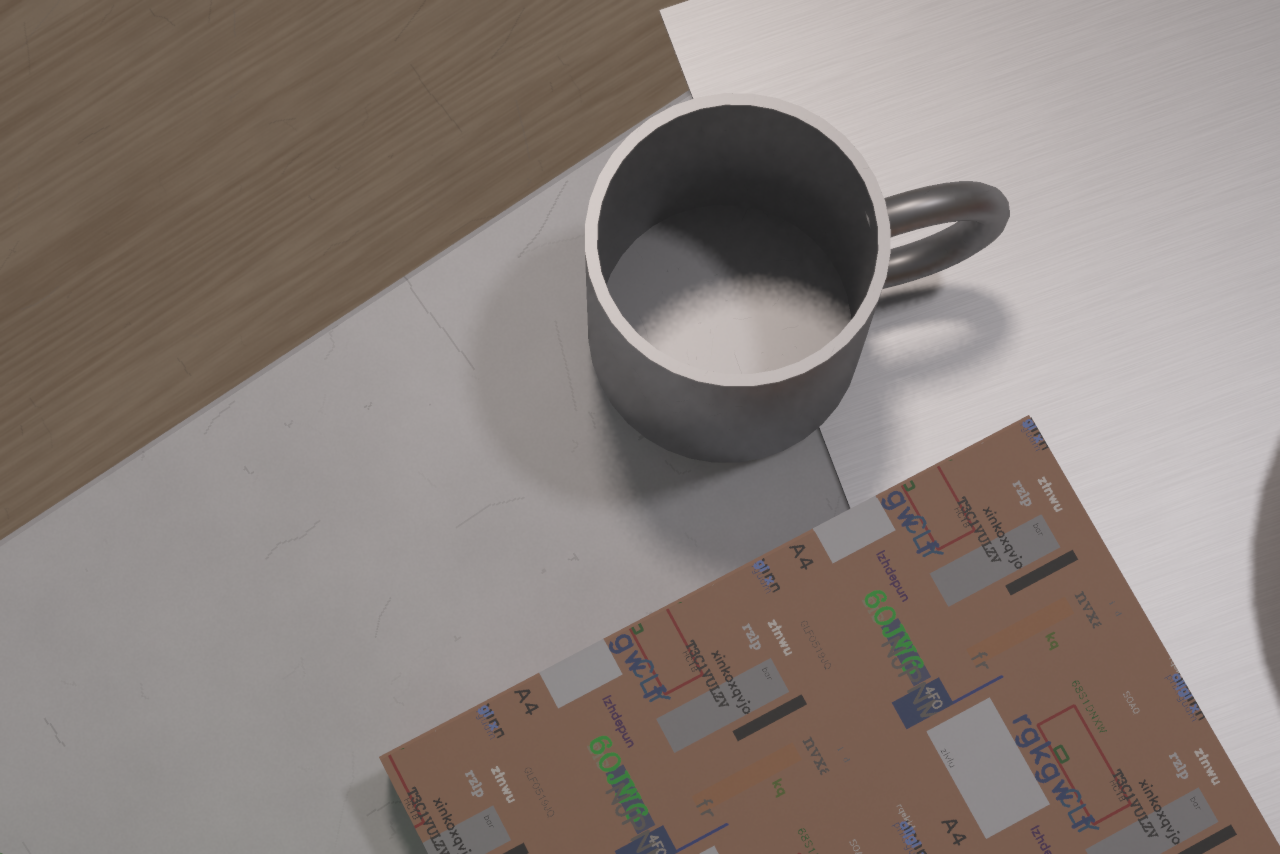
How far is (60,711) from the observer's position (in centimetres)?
74.6

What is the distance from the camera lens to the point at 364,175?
1424 millimetres

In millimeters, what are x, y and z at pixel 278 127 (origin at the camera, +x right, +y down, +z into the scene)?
(-183, -151, 1429)

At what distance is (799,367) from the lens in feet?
2.230

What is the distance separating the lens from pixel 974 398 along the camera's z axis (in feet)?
2.513

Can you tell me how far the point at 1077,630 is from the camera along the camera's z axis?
723mm

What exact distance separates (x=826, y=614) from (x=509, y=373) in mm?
113

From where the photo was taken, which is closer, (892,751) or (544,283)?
(892,751)

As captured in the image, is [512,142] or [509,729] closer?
[509,729]

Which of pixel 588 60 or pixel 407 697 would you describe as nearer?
pixel 407 697

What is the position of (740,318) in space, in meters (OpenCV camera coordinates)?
(0.027, -0.029, 0.766)

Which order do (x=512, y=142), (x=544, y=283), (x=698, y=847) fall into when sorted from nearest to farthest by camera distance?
(x=698, y=847) < (x=544, y=283) < (x=512, y=142)

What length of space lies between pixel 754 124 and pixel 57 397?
760 millimetres

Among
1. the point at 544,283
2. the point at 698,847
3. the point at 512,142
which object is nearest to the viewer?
the point at 698,847

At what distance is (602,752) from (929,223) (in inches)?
6.15

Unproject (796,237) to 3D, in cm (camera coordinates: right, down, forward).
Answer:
(4.3, -5.2, 77.2)

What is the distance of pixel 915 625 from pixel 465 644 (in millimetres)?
120

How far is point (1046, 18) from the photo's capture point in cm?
79.1

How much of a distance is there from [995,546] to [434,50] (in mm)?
770

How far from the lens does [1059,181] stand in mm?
780

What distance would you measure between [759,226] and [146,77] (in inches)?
28.76

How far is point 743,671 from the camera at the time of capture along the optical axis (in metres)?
0.720

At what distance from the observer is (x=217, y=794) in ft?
2.433
